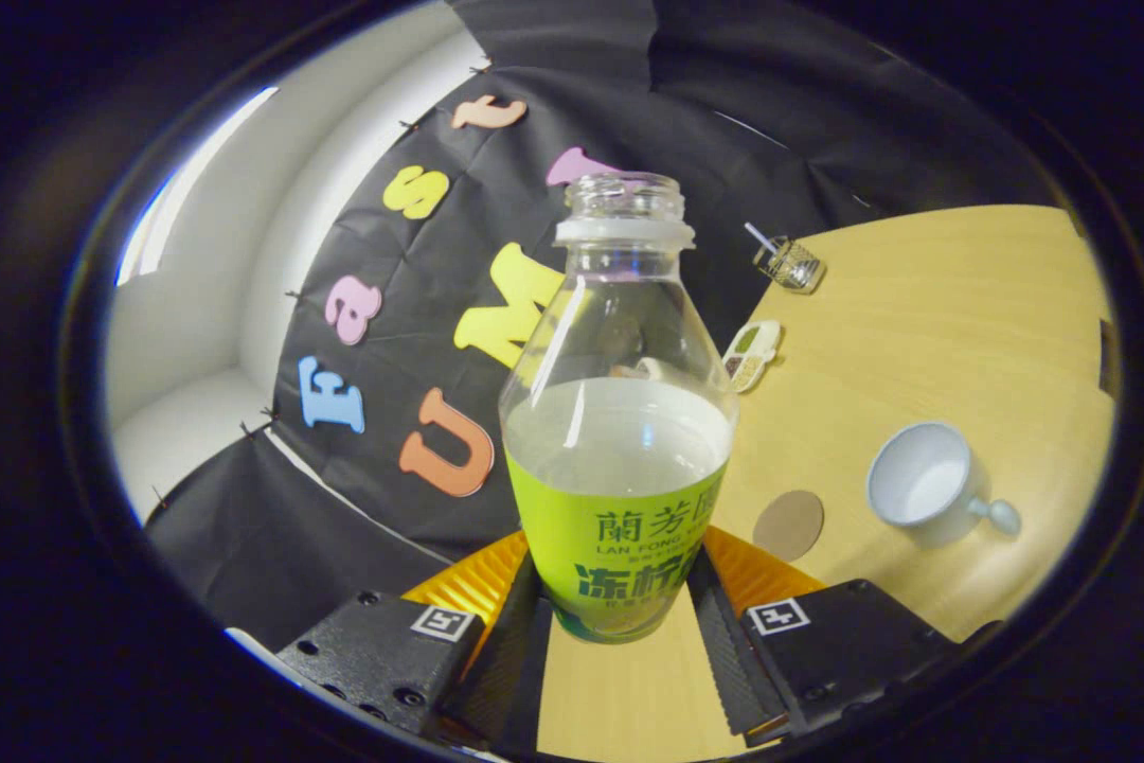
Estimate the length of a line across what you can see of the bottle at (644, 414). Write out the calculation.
Actual size ~ 5.8 cm
Opposite edges: (511, 373), (732, 442)
Apparent size = sqrt((732 - 511)**2 + (442 - 373)**2) = 232 px
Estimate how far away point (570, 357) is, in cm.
7.6
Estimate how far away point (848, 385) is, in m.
0.36
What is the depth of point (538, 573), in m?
0.11
